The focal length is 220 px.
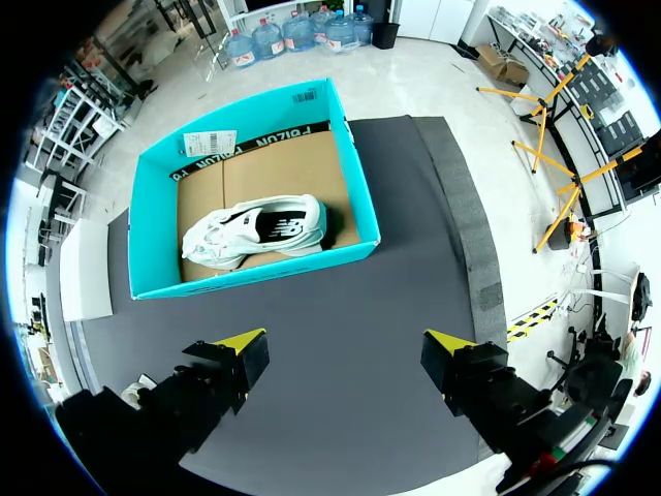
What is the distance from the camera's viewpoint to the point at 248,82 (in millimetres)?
1374

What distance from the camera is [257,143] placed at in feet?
1.268

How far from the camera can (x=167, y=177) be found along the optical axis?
35.3cm

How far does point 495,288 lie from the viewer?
1.252ft

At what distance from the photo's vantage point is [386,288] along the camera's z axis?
0.379 meters

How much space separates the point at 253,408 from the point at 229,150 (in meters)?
0.553

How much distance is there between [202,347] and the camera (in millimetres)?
72

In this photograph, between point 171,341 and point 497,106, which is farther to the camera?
point 497,106

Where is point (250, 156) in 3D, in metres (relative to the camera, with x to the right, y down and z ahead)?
(-0.206, -0.211, 0.403)

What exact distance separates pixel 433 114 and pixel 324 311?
165.3 cm

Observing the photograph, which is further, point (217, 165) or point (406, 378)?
point (217, 165)

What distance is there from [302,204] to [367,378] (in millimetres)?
330

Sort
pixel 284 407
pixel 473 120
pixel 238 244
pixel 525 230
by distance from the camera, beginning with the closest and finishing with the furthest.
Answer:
pixel 238 244 < pixel 284 407 < pixel 525 230 < pixel 473 120

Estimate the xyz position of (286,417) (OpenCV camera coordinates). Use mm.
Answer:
(-124, 341, 346)

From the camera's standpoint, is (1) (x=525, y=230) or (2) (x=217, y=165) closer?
(2) (x=217, y=165)

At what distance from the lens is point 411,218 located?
0.394 m

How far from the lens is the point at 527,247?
117.7 cm

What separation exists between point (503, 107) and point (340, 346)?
2.434 meters

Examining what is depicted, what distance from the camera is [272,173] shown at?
0.399m

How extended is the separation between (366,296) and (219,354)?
32.2cm

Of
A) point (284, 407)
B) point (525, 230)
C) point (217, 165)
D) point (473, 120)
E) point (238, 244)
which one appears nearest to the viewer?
point (238, 244)

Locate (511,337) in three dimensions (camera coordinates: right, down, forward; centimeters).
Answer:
(113.9, 57.1, 109.0)

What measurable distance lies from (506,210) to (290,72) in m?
2.084
